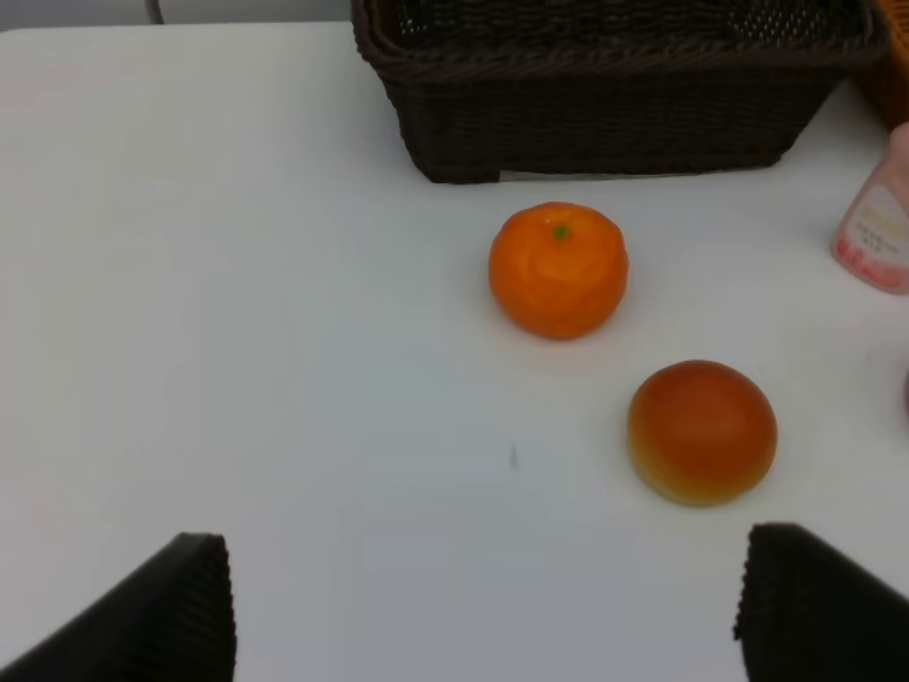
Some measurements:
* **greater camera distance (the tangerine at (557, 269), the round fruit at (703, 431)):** The tangerine.
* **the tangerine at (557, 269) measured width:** 6.7 centimeters.
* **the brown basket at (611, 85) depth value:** 44.3 centimeters.
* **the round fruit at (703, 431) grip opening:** 6.0 centimeters.
